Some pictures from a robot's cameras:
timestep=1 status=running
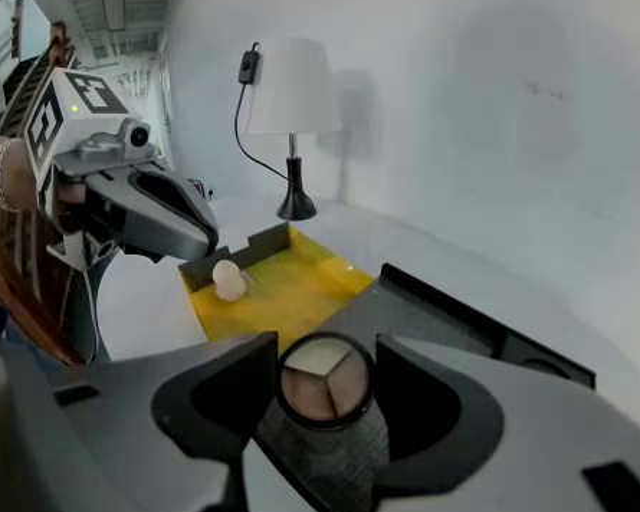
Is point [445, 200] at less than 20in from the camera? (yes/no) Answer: yes
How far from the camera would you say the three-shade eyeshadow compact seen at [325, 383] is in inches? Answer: approximately 3.9in
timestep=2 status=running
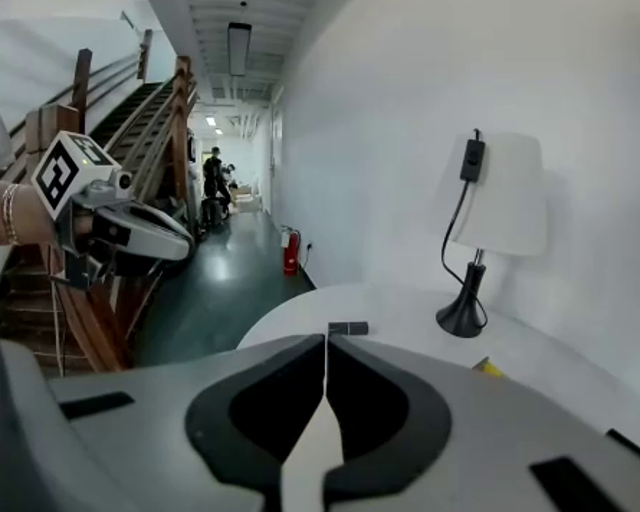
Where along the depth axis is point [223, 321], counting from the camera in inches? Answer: approximately 58.1in
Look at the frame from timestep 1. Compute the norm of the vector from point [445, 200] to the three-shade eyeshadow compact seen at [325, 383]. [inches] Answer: approximately 16.2in
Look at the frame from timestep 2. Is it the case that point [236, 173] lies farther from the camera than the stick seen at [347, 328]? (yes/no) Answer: yes
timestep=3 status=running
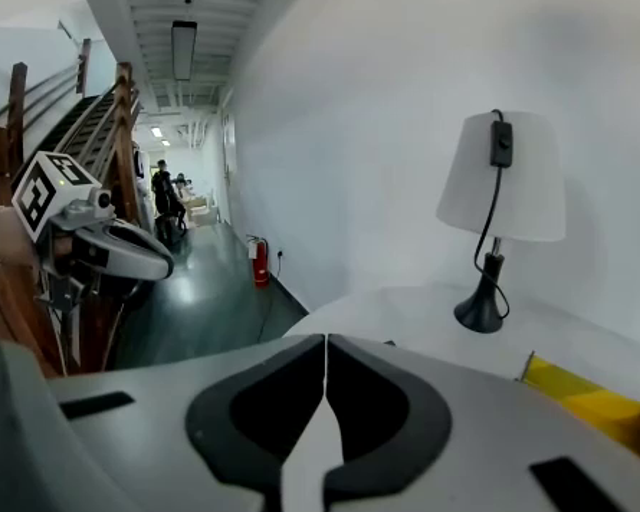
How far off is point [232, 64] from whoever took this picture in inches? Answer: approximately 83.0in
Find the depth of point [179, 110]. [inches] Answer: approximately 122.1in
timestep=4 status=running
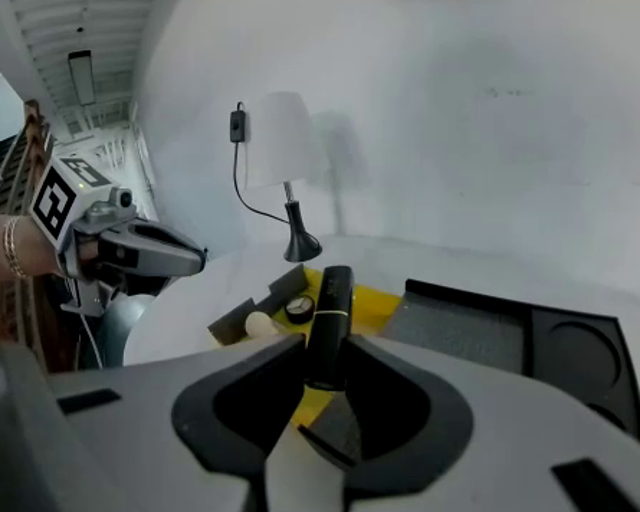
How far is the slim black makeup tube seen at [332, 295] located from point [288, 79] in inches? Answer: approximately 25.4in
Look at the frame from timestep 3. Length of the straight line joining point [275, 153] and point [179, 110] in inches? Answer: approximately 138.0in
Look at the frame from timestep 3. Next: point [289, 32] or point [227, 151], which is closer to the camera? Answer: point [289, 32]
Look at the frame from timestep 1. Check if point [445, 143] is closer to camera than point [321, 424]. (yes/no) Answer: no
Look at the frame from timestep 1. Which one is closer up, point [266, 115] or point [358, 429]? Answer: point [358, 429]
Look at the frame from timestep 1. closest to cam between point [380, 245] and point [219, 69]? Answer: point [380, 245]
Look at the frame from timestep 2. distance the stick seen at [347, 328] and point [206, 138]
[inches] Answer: approximately 187.8in
